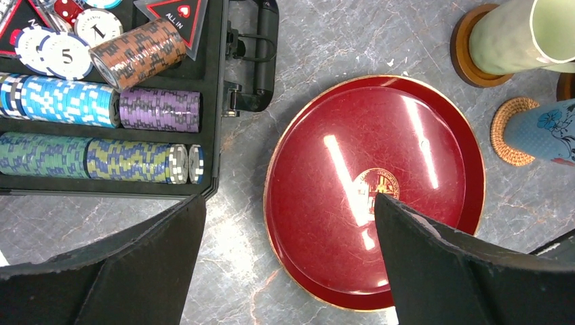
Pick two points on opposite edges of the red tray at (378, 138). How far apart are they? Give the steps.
True size ≈ 29.8 cm
Edges: (282, 264), (458, 110)
Apparent size = √((458 - 282)² + (264 - 110)²) = 234 px
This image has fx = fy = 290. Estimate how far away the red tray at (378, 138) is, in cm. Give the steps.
Distance from the camera = focal length · true size / apparent size = 290 · 29.8 / 234 = 36.9 cm
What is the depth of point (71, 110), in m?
0.25
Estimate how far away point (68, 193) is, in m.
0.27
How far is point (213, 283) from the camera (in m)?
0.36
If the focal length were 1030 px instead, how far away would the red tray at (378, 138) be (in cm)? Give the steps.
Distance from the camera = focal length · true size / apparent size = 1030 · 29.8 / 234 = 131.2 cm
